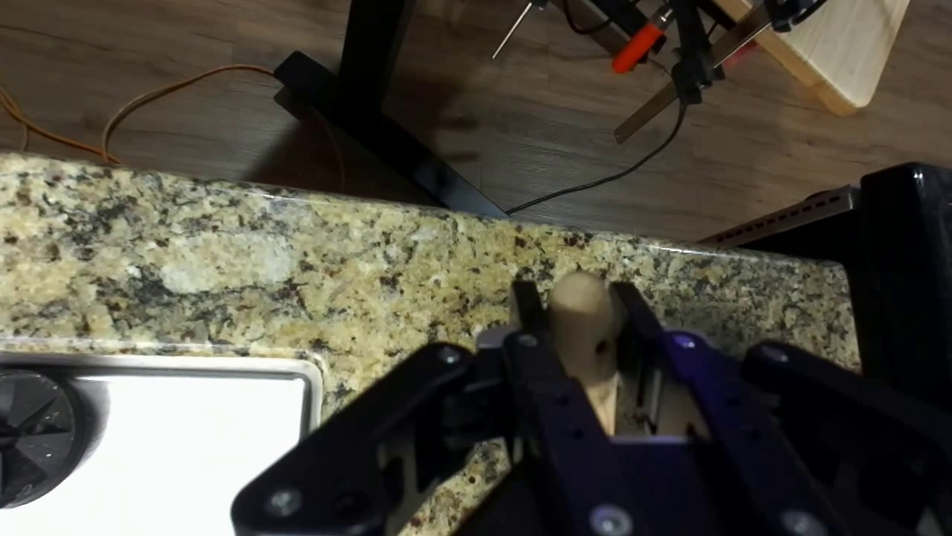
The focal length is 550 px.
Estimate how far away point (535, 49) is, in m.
1.436
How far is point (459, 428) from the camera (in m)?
0.123
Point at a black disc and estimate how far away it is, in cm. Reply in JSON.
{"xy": [41, 406], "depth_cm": 34.9}
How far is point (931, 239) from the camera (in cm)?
39.9
